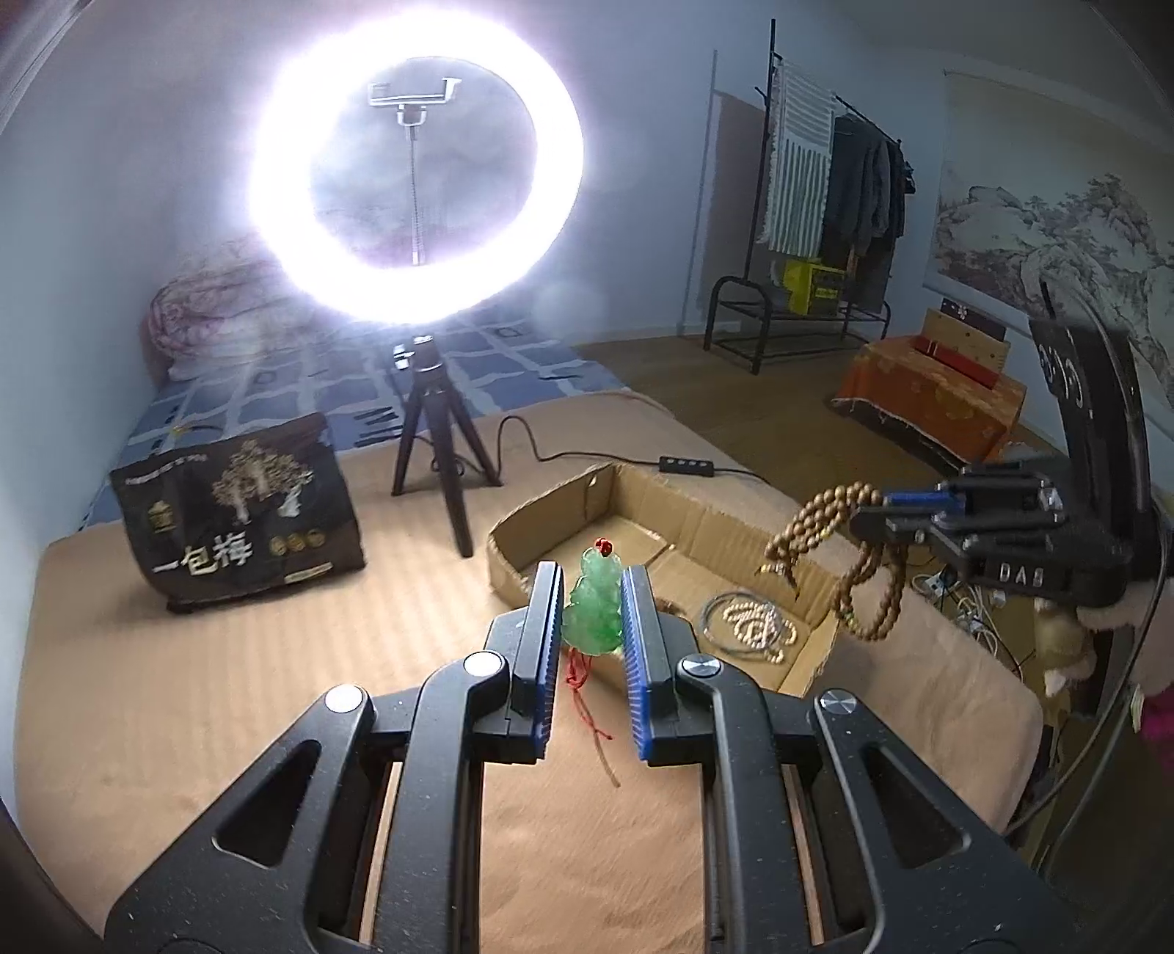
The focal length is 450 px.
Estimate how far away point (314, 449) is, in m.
0.327
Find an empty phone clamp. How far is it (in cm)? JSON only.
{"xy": [413, 94], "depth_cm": 22.8}
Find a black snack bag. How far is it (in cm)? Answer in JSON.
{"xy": [239, 511], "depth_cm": 30.2}
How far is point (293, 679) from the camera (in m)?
0.266
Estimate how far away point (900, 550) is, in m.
0.184
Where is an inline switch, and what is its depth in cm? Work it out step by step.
Pixel: (687, 464)
Edges: (657, 463), (714, 469)
Apparent size = √((714 − 657)² + (469 − 463)²) = 57 px
True size ≈ 7.2 cm
Distance = focal length × true size ÷ apparent size = 450 × 7.2 ÷ 57 = 56.8 cm
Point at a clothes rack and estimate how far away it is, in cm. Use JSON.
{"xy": [830, 199], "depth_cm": 173.4}
